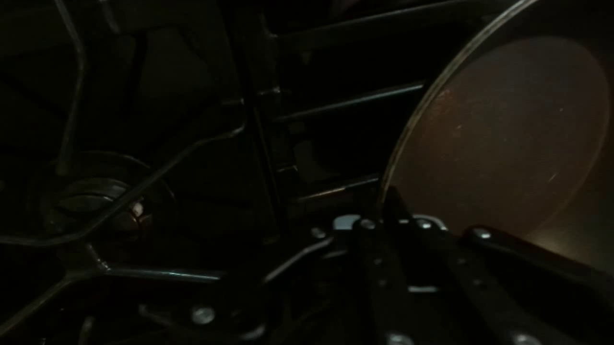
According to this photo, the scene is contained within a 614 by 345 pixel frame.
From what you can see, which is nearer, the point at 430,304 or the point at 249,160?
the point at 430,304

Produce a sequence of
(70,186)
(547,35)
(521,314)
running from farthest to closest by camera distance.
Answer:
(70,186) → (547,35) → (521,314)

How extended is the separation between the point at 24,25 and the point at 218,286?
170 millimetres

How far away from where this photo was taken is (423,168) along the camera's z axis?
17.8cm

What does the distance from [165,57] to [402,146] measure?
0.459 ft

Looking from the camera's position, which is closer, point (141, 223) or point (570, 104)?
point (570, 104)

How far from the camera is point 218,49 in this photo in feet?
0.62

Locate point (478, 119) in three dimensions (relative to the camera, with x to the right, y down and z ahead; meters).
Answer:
(0.084, -0.027, 0.174)

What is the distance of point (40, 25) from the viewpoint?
17.0 cm

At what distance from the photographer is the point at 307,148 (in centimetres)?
23.7

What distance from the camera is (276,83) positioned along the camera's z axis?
0.20 metres

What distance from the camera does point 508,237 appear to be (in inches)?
4.67

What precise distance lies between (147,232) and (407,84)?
7.78 inches

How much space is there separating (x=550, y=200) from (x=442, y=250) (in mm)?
146

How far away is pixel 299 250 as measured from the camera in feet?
0.36

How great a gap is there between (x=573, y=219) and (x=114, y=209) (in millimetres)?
263

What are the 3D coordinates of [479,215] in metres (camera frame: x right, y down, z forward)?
(0.097, 0.024, 0.201)

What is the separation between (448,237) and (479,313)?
45mm

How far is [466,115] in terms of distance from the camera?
0.17 m

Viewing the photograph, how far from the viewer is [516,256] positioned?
0.358 ft

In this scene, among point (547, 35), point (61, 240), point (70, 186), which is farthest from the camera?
point (70, 186)

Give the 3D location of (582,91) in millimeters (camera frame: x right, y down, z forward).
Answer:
(138, -42, 178)
